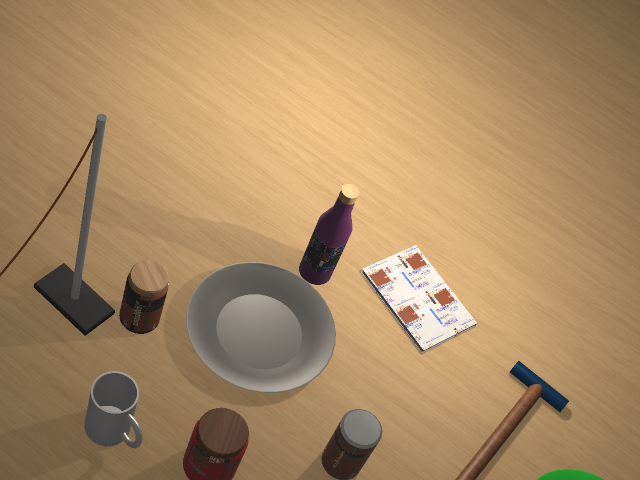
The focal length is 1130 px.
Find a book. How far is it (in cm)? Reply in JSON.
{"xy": [418, 298], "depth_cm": 201.2}
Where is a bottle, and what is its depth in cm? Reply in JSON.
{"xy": [329, 238], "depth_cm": 188.0}
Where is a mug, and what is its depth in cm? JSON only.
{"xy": [115, 399], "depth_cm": 172.7}
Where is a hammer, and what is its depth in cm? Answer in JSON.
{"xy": [513, 418], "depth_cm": 189.5}
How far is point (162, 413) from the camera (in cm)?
176.4
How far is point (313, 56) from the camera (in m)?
2.329
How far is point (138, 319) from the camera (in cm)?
179.7
